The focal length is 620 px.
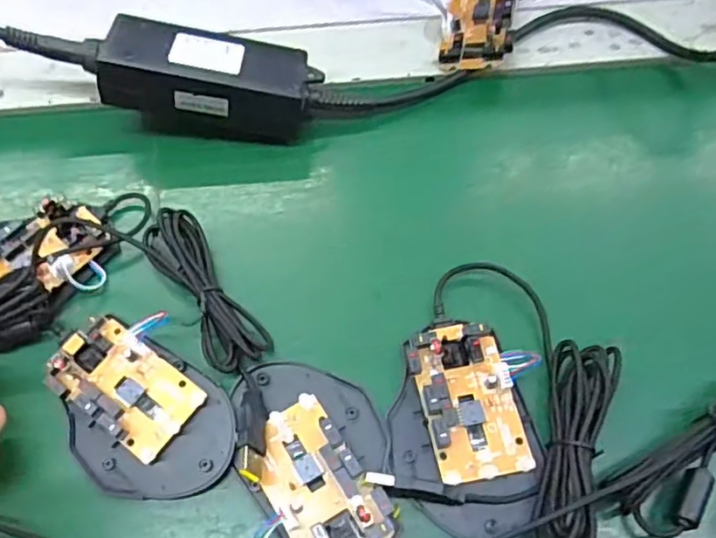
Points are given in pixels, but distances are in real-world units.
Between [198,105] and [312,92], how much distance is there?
0.067 meters

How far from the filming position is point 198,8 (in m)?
0.445

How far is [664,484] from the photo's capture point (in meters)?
0.288

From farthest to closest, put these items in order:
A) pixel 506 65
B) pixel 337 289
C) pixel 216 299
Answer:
pixel 506 65, pixel 337 289, pixel 216 299

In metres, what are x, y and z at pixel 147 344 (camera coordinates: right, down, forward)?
(-0.109, 0.040, 0.307)

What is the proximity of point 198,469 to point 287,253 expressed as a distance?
134mm

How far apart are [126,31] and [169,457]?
0.805 ft

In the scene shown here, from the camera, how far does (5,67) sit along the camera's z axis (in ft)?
1.375

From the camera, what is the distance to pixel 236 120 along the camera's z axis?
372mm

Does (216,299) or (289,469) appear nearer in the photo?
(289,469)

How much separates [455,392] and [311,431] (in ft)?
0.243

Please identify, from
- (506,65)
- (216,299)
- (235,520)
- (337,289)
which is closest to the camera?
(235,520)

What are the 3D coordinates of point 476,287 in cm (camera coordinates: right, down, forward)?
(6.3, 1.2, 34.5)

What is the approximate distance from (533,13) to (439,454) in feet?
1.014

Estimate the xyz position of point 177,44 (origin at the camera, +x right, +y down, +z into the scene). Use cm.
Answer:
(-10.5, -12.6, 37.1)

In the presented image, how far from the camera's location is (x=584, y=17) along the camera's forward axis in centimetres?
44.6

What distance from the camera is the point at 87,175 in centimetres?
38.0

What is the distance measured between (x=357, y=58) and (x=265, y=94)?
9.1cm

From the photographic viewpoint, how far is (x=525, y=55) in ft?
1.405

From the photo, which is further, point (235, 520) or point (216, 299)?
point (216, 299)

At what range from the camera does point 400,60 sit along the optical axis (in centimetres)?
42.6

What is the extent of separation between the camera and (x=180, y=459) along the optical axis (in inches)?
11.22

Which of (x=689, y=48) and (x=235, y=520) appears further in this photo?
(x=689, y=48)
